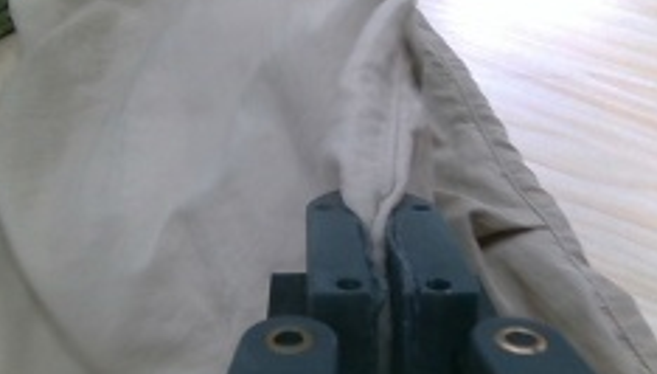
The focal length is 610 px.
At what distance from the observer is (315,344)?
0.069m

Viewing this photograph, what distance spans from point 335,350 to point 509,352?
2.0 centimetres

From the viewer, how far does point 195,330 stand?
19.7 centimetres

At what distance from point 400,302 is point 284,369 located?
25 millimetres

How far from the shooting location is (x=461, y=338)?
3.14 inches

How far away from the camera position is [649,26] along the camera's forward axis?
0.326 metres

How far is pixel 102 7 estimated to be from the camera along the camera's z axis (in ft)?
0.901

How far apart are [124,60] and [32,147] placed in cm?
5.4

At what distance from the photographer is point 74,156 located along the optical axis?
24.8cm

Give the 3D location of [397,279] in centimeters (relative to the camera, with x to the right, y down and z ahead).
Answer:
(1.0, 1.3, 8.8)

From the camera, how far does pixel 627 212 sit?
247 mm

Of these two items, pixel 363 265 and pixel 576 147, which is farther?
pixel 576 147

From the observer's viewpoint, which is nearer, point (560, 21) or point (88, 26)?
point (88, 26)

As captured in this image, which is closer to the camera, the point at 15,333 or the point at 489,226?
the point at 489,226

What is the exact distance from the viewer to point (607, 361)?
17.4 centimetres

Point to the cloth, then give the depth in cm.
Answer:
(183, 150), 23.2 cm

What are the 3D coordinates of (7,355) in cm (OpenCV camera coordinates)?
(-12.4, 6.5, 23.0)

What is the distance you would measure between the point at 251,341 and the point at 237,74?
7.16 inches
